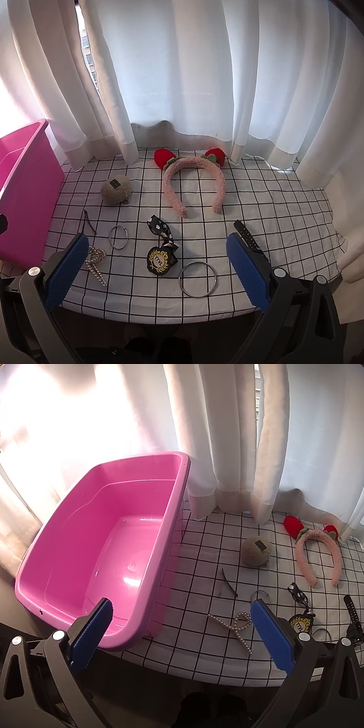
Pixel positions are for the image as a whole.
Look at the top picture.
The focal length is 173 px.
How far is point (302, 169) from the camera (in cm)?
37.0
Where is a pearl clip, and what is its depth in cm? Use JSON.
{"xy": [95, 260], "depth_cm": 31.2}
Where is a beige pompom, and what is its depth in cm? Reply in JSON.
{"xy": [116, 189], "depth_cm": 36.8}
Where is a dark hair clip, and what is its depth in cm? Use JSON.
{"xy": [90, 221], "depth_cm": 37.0}
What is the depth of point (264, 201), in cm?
36.4
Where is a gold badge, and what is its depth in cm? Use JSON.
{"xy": [161, 249], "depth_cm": 29.3}
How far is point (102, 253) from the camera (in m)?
0.322
